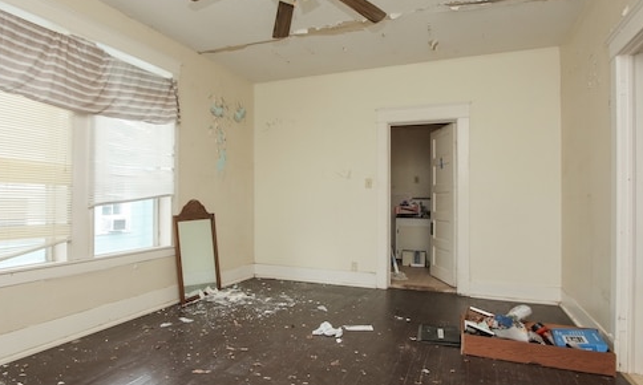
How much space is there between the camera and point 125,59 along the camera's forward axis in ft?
10.7

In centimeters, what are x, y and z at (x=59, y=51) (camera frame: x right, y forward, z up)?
(-191, 263, 103)

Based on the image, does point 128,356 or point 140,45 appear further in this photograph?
point 140,45

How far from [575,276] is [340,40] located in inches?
122

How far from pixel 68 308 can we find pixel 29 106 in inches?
59.0

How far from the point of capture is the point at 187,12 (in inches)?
125

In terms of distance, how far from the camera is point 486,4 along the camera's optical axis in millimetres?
3156

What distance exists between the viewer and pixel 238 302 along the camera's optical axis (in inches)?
152

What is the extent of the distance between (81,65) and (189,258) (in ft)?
6.78

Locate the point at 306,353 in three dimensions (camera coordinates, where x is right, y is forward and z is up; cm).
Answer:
(-11, 262, -112)

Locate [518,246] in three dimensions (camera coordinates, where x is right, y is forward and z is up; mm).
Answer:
(2103, 4185, -578)

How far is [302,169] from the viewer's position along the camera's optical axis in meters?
5.03

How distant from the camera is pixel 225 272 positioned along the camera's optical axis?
4.58 m

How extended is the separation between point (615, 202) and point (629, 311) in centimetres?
66

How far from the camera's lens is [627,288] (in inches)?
95.0

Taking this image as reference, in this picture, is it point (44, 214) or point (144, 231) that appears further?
point (144, 231)

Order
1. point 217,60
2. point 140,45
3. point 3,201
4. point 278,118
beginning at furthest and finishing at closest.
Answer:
point 278,118
point 217,60
point 140,45
point 3,201

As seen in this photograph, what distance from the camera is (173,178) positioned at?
149 inches

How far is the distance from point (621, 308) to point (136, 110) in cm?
390

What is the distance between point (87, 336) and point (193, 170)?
6.17 ft

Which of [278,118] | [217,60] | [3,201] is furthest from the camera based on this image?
[278,118]

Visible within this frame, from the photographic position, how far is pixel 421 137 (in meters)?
6.70

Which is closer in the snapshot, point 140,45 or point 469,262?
point 140,45
